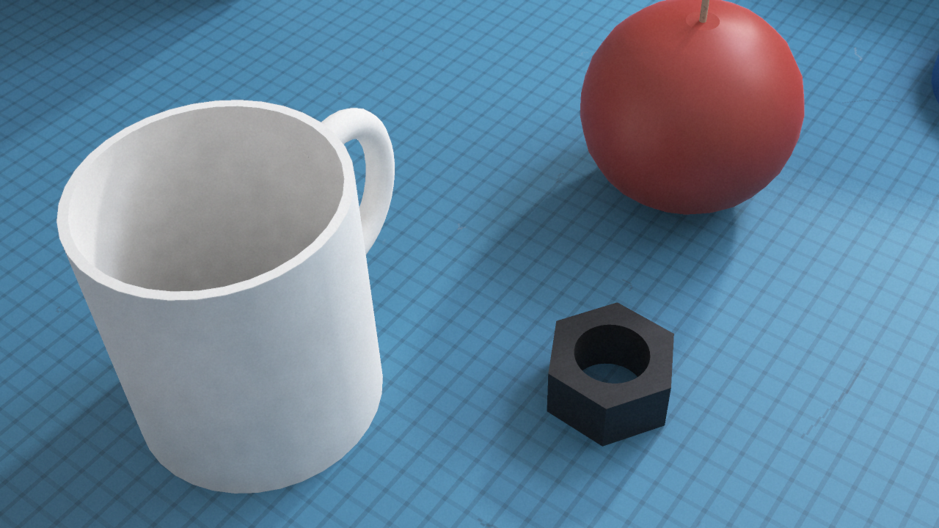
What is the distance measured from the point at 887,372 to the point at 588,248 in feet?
0.372

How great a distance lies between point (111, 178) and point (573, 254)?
0.556 feet

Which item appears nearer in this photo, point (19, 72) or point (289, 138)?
point (289, 138)

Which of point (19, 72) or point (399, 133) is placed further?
point (19, 72)

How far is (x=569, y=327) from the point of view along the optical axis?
0.358 metres

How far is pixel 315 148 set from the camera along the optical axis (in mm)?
330

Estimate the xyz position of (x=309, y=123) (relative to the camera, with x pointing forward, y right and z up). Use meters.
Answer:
(0.325, -0.047, 0.042)

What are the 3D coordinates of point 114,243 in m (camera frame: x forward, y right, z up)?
(0.335, -0.109, 0.006)

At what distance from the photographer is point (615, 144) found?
387mm

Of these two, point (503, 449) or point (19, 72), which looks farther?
point (19, 72)

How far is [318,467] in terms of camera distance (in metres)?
0.344

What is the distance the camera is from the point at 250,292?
28.0cm

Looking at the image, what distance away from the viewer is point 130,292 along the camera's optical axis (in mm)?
279

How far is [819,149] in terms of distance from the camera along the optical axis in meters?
0.447

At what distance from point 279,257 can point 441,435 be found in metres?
0.085

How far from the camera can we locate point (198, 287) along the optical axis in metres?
0.379

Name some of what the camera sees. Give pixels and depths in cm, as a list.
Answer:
- nut [619, 347]: 36.6 cm

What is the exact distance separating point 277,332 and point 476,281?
0.121 metres
